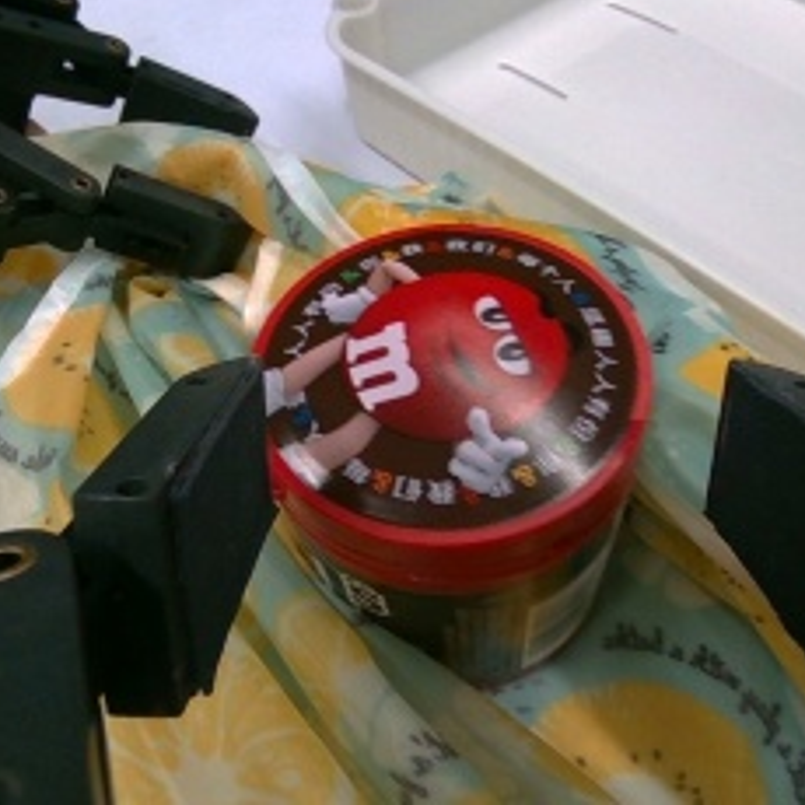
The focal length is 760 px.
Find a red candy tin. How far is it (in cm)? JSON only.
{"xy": [456, 351], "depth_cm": 11.8}
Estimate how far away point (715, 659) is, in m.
0.159
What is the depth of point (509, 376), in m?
0.115
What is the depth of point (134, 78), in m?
0.231
